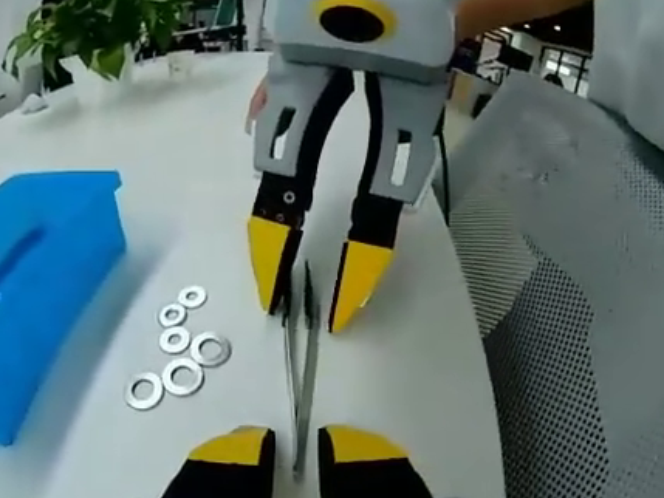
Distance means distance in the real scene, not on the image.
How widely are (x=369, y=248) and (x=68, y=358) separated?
0.159 metres

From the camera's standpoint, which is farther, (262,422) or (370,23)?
(262,422)

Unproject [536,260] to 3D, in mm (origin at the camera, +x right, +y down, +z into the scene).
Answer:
(164, 5, 224)

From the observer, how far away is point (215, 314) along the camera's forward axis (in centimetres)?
15.8

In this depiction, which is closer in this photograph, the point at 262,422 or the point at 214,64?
the point at 262,422

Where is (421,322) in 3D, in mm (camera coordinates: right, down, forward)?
(52, 40, 176)

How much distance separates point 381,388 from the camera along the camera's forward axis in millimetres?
140

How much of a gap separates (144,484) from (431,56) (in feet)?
0.655

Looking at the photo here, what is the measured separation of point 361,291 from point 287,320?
0.135 feet

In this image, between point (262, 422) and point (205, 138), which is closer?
point (262, 422)

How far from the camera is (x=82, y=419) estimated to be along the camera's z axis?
9.6cm

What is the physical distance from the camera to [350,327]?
16.6cm

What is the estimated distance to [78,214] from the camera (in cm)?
12.9

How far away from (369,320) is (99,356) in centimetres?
14.2

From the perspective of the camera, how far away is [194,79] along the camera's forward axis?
0.705 metres

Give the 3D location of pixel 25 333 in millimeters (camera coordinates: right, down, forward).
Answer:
(-135, 34, 93)

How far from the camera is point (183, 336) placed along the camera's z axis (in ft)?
0.467

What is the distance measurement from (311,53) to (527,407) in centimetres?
22.7

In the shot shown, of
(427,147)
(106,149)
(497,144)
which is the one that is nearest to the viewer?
(427,147)

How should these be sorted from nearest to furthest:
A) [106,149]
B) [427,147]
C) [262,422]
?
1. [262,422]
2. [427,147]
3. [106,149]

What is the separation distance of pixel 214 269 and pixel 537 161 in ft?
0.899

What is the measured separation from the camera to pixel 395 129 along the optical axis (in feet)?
0.457

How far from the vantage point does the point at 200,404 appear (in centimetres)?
11.8
